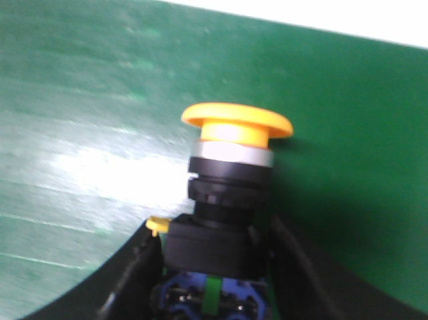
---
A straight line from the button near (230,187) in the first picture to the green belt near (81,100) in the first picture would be 8.7 centimetres long.
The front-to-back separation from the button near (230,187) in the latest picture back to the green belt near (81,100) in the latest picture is 4.9 centimetres.
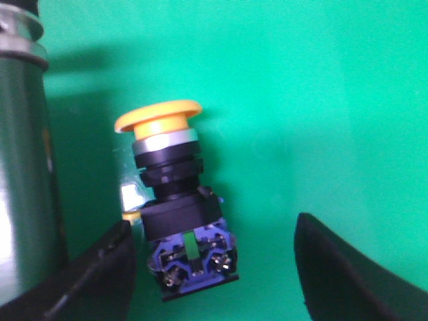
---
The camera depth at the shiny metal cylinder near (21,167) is 9.6 centimetres.
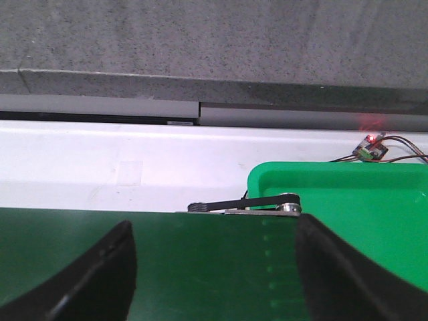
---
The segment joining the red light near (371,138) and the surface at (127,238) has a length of 46.6 centimetres.
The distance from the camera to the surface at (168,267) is 28.8 centimetres.
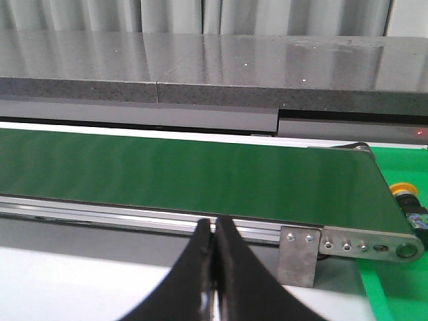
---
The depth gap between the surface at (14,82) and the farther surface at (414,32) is 41.6 centimetres.
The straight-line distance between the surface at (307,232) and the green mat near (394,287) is 10.6 centimetres.
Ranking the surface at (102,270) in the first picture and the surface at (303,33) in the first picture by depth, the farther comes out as the surface at (303,33) in the first picture.
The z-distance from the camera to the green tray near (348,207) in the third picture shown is 41.3 centimetres.
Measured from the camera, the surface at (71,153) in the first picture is 14.4 centimetres away.
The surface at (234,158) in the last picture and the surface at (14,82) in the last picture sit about 50.1 centimetres from each other.
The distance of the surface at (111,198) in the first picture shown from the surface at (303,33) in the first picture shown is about 11.0 centimetres.
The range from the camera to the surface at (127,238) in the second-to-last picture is 10.1 centimetres.
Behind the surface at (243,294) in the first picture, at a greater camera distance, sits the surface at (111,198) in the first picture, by 4.5 centimetres.
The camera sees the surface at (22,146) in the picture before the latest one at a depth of 44.8 centimetres.
